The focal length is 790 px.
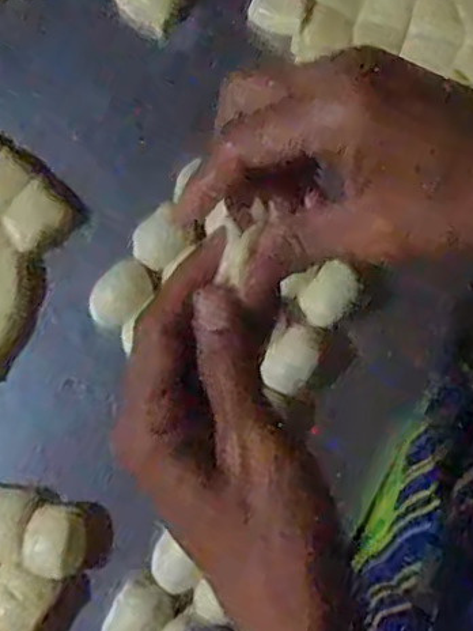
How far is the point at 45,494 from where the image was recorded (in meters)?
0.488

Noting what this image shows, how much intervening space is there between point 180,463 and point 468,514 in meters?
0.161

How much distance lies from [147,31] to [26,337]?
0.730 feet

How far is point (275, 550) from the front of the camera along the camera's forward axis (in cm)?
28.9

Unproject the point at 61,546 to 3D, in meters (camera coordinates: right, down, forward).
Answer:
(-0.103, 0.132, 0.478)

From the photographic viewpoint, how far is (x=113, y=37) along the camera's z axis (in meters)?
0.528

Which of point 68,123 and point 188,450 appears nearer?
point 188,450

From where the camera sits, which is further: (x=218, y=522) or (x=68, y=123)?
(x=68, y=123)

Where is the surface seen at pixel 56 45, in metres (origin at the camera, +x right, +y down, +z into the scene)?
(-0.125, -0.187, 0.524)

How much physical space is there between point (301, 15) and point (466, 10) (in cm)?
10.9

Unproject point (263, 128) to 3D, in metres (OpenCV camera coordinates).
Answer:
(0.010, -0.068, 0.284)

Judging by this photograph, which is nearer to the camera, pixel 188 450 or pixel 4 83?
pixel 188 450

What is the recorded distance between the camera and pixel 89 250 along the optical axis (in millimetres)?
510

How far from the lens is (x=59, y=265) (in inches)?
19.95

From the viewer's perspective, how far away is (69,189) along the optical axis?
51.4 centimetres

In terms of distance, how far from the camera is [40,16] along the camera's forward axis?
523 mm

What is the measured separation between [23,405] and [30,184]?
14.2 centimetres

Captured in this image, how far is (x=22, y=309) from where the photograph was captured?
0.500m

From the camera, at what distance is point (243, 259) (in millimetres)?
315

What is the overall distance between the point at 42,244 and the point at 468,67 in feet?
0.995

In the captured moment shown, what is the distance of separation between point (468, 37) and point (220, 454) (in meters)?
0.355
